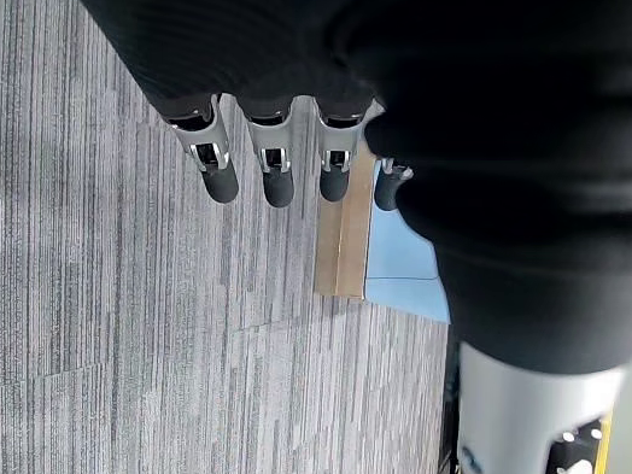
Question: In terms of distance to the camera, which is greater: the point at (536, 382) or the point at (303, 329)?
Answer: the point at (303, 329)

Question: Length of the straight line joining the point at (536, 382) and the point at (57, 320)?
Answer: 67.5 centimeters

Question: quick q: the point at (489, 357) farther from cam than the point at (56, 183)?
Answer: no

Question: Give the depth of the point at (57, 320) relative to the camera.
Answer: 56.4 centimeters

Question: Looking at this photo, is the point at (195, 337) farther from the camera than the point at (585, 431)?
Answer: yes

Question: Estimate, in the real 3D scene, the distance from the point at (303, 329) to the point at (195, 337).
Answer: 33.5 centimeters

